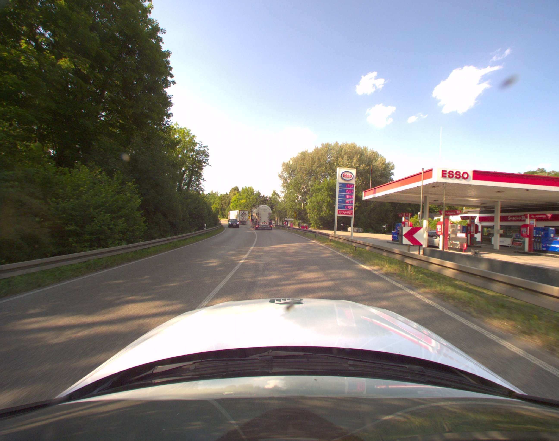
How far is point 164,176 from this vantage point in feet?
47.6

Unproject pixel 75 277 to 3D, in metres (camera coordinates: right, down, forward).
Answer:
(-5.86, 1.62, 5.89)

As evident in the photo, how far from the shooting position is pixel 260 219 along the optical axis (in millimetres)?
31045

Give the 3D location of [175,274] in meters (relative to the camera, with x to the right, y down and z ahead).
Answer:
(-3.17, 1.59, 6.11)

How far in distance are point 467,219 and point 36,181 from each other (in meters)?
32.7

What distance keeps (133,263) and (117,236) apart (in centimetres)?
222

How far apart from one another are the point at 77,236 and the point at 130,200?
280 centimetres

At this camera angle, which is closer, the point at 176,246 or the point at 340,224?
the point at 176,246

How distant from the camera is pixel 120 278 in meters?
5.74

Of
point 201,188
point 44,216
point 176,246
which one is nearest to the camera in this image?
point 44,216

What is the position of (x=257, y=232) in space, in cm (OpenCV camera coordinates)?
(-321, 162, 2573)

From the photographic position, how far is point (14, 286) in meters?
4.74

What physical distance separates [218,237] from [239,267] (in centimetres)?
1243

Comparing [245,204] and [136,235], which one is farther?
[245,204]

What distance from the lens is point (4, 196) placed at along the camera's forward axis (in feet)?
20.6

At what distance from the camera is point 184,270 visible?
21.4 ft

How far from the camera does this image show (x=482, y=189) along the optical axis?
15.8m

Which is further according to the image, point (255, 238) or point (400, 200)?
point (400, 200)

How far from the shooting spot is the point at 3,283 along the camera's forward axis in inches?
182

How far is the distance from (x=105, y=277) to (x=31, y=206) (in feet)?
18.4

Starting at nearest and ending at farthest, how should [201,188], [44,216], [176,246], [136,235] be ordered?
1. [44,216]
2. [136,235]
3. [176,246]
4. [201,188]

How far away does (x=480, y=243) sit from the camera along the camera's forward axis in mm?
25104

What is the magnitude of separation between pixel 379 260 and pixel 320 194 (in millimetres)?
54376
